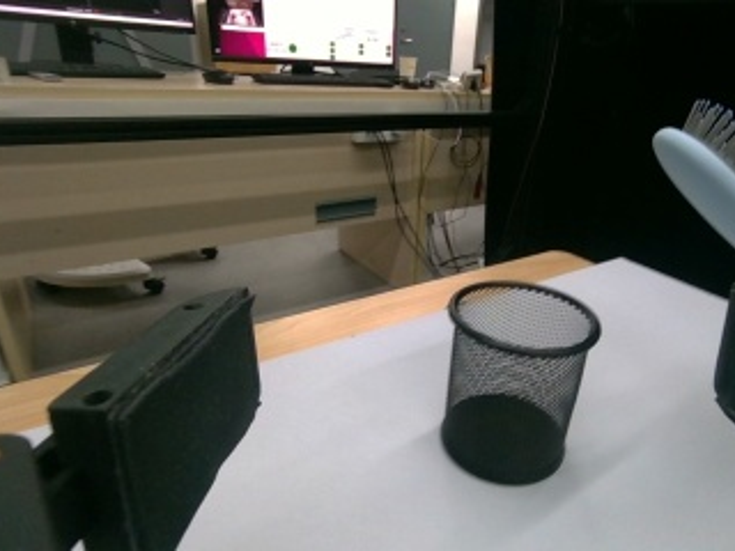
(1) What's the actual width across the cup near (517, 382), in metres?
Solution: About 0.077 metres across.
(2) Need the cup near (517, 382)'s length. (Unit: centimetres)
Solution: Roughly 12.5 centimetres.
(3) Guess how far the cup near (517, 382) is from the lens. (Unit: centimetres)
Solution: Somewhere near 27.0 centimetres.
